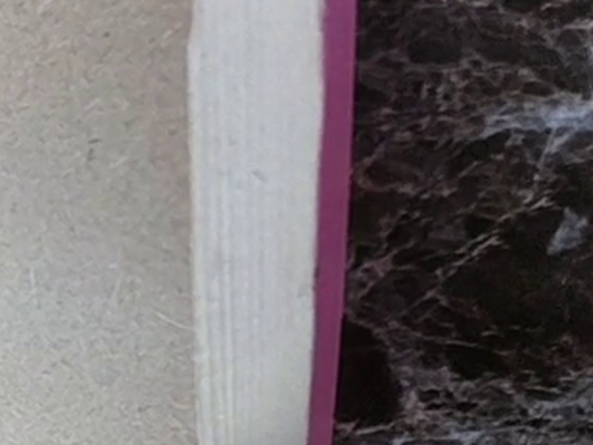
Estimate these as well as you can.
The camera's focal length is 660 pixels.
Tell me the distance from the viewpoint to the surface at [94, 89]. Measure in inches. It's 3 in away.
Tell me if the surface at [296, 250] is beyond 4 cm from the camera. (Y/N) Y
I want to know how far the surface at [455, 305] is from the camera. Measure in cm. That's 9 cm.
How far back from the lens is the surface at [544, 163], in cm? Maybe 8 cm.
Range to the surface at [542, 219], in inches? Around 3 in.
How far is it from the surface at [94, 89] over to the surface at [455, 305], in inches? 2 in
